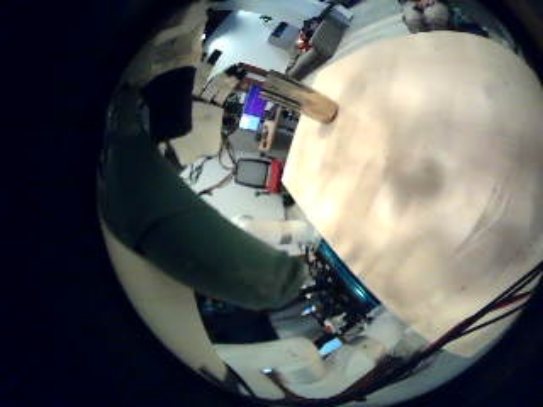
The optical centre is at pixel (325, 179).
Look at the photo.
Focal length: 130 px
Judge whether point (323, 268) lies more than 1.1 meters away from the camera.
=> nope
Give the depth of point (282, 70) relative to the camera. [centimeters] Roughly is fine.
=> Close to 305 centimeters.
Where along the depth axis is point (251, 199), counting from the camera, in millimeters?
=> About 2132 millimeters from the camera.
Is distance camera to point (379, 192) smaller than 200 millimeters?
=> nope
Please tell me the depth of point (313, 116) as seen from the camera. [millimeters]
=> 446 millimeters.
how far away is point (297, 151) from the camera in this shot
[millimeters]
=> Its depth is about 673 millimeters.
